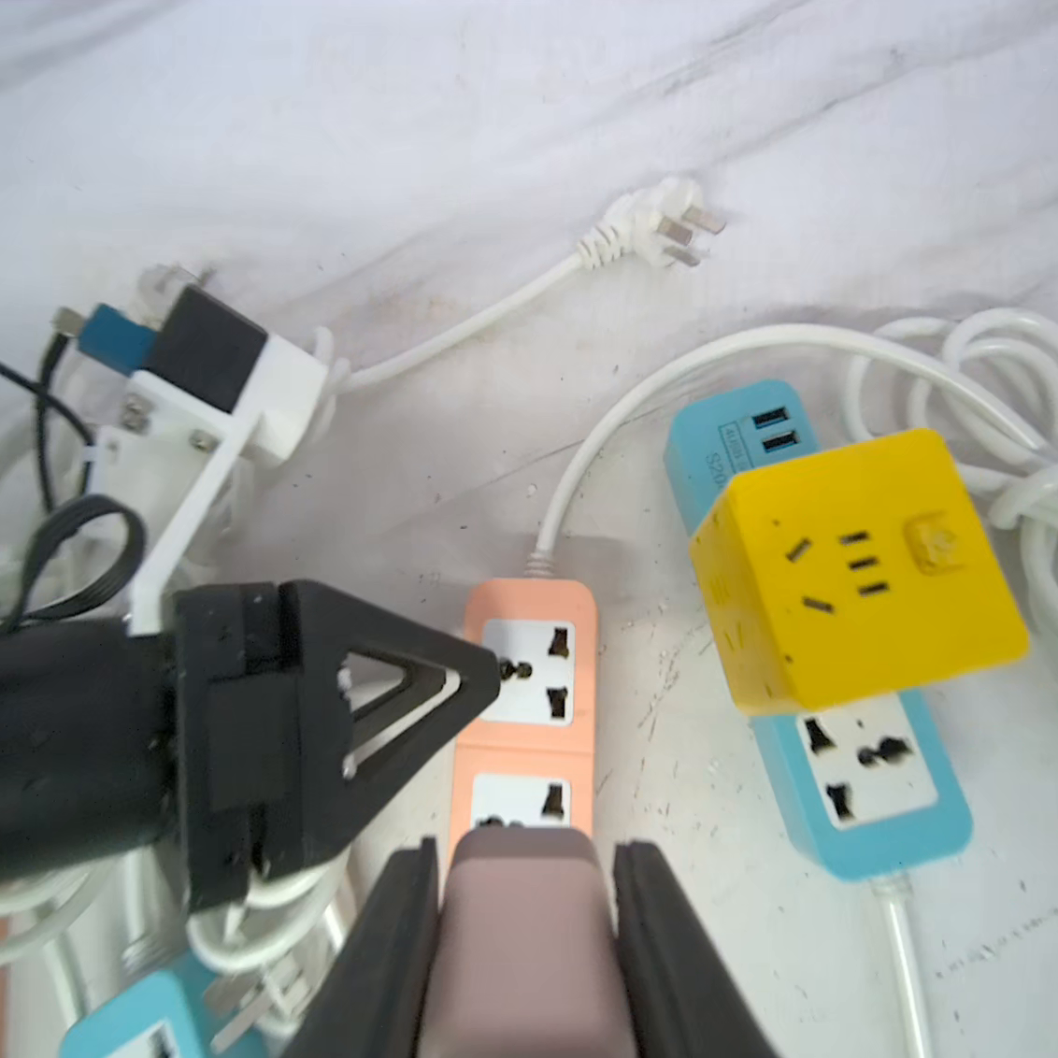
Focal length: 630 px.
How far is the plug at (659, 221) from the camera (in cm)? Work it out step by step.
Actual size ≈ 5.5 cm
Edges: (598, 221), (723, 221)
Size in pixels = 723 - 598 = 125 px
Depth = focal length · actual size / size in pixels = 630 · 5.5 / 125 = 27.7 cm
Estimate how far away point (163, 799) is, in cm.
15.6
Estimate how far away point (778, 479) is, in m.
0.169
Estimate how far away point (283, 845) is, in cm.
15.7
